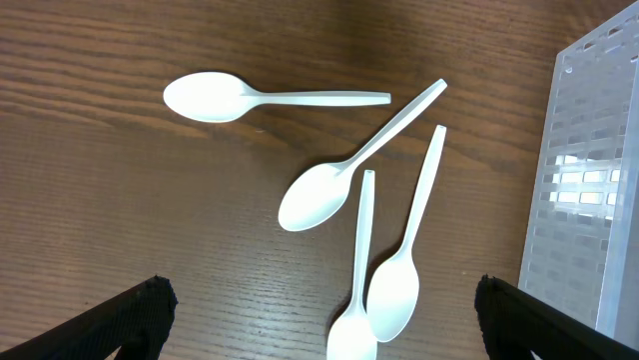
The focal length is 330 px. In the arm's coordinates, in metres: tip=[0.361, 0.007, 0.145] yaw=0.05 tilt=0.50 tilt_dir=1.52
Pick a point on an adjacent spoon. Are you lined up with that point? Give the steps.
Adjacent spoon: at (393, 290)
Spot straight below the gripper: (310, 233)
Error right in the picture ≈ 0.064 m
Error up in the picture ≈ -0.042 m
Picture right, in the arm's axes = (cos(yaw), sin(yaw)) = (cos(0.05), sin(0.05)) = (0.999, 0.050)
Picture up, in the arm's axes = (-sin(yaw), cos(yaw)) = (-0.050, 0.999)
Move = error right × picture right + error up × picture up = 0.064 × (0.999, 0.050) + (-0.042) × (-0.050, 0.999) = (0.066, -0.039) m
Target = tip + move = (0.361, 0.007) + (0.066, -0.039) = (0.427, -0.032) m
Distance to move = √(0.066² + (-0.039)²) = 0.077 m
Lined up (within 0.02 m)? 0.077 ≥ 0.02, so no
